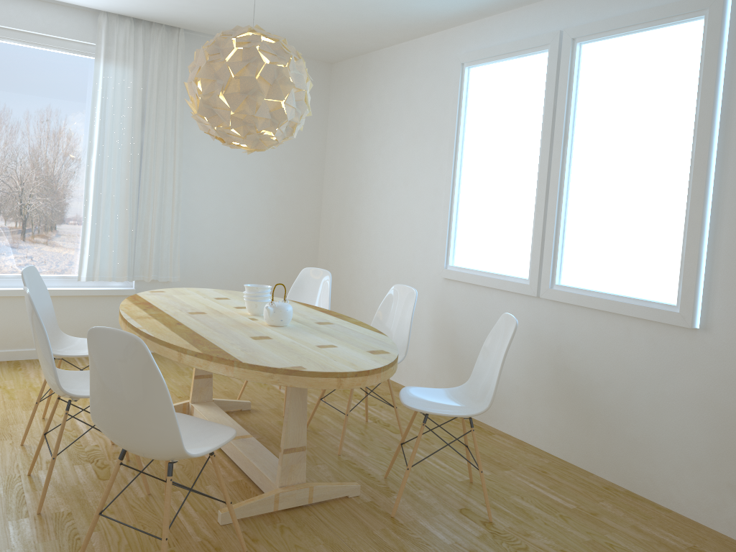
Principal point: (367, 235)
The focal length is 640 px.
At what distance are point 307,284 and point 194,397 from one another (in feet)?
3.66

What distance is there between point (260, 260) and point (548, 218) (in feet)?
9.71

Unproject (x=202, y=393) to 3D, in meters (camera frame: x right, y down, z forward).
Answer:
(-1.01, 0.96, 3.87)

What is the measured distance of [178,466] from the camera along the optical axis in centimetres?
315

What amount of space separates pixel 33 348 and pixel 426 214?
318 cm

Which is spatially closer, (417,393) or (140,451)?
(140,451)

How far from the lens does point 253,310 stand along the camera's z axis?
134 inches

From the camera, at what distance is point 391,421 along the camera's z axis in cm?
407

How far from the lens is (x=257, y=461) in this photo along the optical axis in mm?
3060

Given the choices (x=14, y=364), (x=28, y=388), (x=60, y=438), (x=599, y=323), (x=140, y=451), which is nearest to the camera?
(x=140, y=451)

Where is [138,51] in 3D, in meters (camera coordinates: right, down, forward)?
(-1.83, -1.47, 5.07)

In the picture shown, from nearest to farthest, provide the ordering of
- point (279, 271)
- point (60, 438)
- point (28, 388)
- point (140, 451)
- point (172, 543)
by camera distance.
point (140, 451), point (172, 543), point (60, 438), point (28, 388), point (279, 271)

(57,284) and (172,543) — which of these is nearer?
(172,543)

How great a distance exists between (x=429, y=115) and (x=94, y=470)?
3.22 metres

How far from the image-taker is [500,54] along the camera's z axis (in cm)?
413

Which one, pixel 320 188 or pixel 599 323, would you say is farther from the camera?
pixel 320 188

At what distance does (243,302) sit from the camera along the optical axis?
12.6 ft

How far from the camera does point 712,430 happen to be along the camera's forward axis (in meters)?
2.94

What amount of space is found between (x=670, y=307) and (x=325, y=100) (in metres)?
3.89

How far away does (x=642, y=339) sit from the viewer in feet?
10.7

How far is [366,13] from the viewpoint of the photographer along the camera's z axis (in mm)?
4432

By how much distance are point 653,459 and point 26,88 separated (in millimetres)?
4865

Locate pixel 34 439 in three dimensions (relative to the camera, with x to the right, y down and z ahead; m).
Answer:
(-1.76, 1.07, 3.35)
